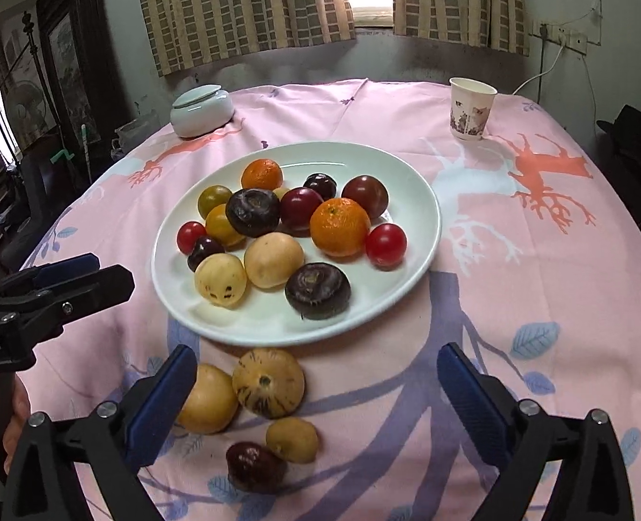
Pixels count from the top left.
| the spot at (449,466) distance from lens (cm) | 12 |
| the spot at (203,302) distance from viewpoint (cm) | 22 |
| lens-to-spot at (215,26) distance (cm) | 89 |
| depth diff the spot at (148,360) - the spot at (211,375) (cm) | 4 |
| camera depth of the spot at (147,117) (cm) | 94 |
